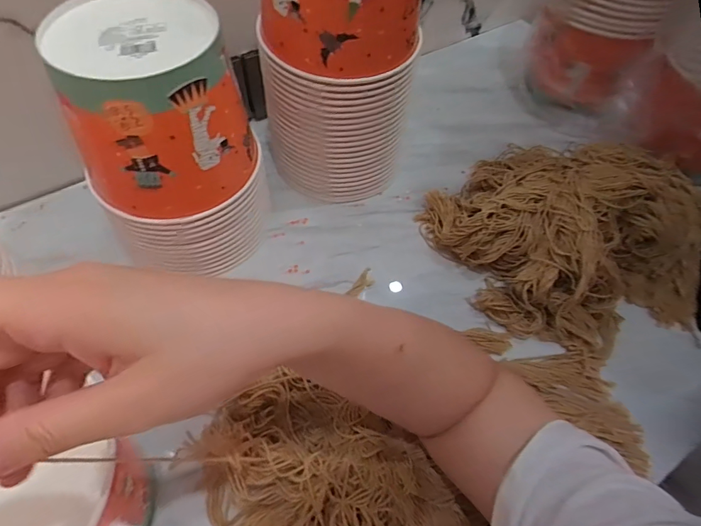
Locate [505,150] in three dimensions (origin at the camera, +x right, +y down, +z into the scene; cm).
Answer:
(19.3, -14.1, 57.8)

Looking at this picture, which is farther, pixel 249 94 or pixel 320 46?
pixel 249 94

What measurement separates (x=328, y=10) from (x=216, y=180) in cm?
17.0

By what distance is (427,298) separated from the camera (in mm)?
496

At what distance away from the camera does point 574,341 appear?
46.1cm

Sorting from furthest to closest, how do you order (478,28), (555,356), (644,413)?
(478,28) > (644,413) > (555,356)

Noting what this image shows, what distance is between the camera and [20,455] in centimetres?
16.4

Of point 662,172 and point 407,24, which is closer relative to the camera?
point 407,24

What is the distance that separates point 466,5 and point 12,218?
0.70 meters

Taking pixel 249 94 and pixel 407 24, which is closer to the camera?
pixel 407 24

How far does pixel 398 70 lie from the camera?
432 mm

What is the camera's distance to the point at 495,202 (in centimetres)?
47.4

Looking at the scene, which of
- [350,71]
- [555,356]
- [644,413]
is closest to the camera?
[350,71]

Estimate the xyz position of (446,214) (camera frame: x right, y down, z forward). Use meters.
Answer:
(0.109, -0.055, 0.527)

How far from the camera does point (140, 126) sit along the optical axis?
342 mm

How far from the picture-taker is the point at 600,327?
469 millimetres

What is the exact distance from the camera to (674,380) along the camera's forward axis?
0.49 meters

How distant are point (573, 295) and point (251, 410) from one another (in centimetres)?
32.1

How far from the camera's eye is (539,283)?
0.46 metres

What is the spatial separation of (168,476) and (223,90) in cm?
31.6

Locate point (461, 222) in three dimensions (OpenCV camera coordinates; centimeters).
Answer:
(12.1, -4.5, 50.4)

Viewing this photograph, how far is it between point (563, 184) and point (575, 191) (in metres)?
0.01

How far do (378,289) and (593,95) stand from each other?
1.447 ft
